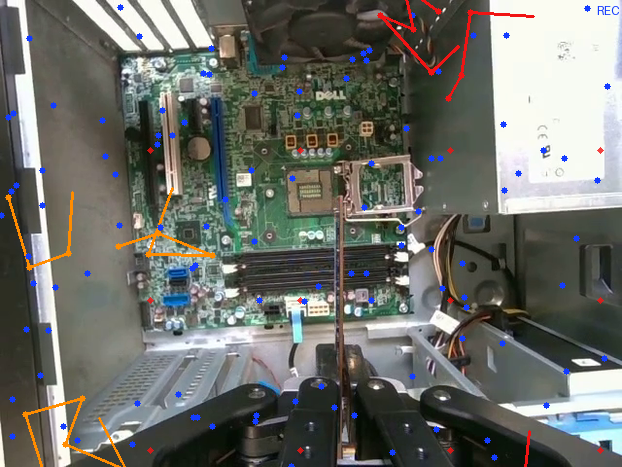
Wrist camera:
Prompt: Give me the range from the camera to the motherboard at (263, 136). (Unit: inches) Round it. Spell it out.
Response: Thirteen inches.

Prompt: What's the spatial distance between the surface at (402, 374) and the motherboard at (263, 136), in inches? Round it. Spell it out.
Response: Ten inches.

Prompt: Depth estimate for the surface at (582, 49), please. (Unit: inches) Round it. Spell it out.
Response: Eight inches.

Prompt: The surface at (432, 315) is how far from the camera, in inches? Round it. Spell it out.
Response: Thirteen inches.

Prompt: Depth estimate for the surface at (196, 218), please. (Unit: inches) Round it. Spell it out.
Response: Thirteen inches.

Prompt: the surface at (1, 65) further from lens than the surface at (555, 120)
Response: No.

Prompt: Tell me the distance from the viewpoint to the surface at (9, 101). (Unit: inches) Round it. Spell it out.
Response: Seven inches.

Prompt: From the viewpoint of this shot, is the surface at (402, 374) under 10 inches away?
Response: No.

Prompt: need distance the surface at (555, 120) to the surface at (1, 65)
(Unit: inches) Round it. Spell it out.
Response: Eleven inches.

